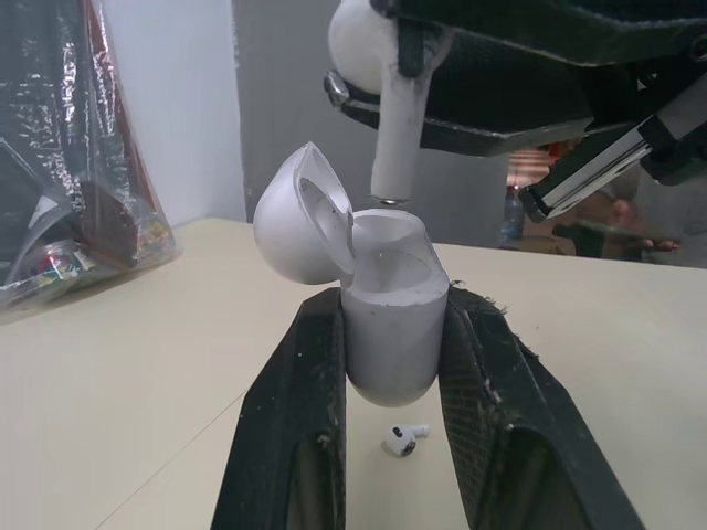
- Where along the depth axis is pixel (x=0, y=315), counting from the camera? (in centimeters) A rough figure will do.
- approximately 40 cm
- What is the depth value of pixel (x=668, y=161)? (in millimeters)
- approximately 96 mm
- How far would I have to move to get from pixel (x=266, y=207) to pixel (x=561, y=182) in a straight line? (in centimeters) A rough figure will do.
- approximately 8 cm
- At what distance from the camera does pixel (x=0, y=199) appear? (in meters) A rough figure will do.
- approximately 0.40 m
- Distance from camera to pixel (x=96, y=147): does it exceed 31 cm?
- yep
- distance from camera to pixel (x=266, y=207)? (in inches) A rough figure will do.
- approximately 3 in
